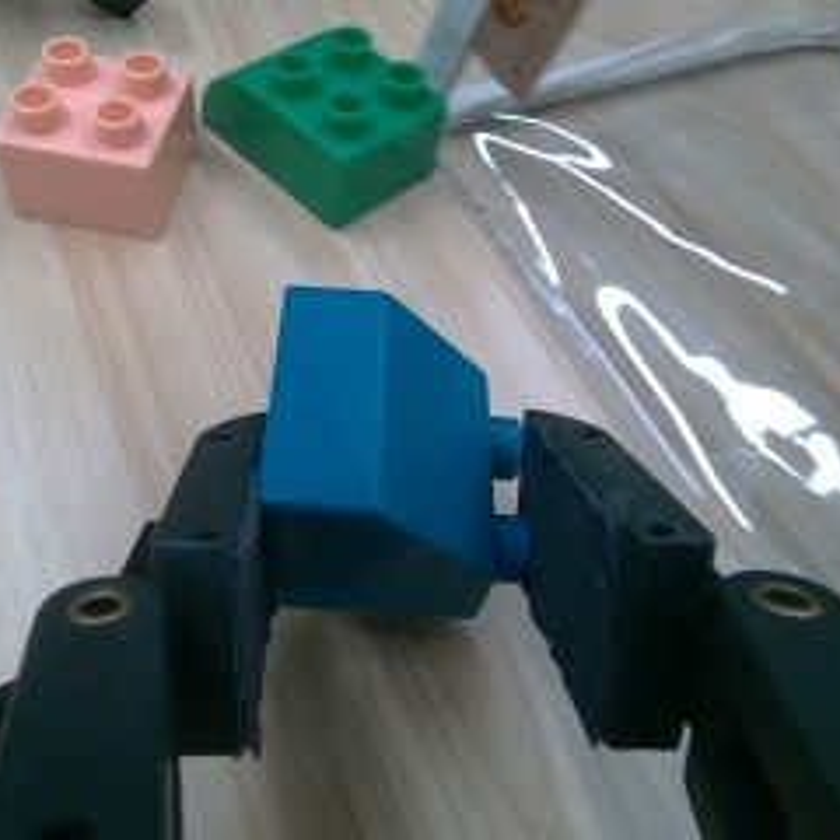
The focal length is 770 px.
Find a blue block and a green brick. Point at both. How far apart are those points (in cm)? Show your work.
Blue block: at (376, 467), depth ≈ 7.8 cm
Green brick: at (327, 113), depth ≈ 15.0 cm
Difference across the image ≈ 6.6 cm
Depth difference = 15.0 − 7.8 = 7.2 cm
Distance = √(difference across the image² + depth difference²) = √(6.6² + 7.2²) = 9.8 cm
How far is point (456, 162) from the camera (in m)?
0.178
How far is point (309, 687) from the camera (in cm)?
11.3
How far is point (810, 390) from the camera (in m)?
0.151
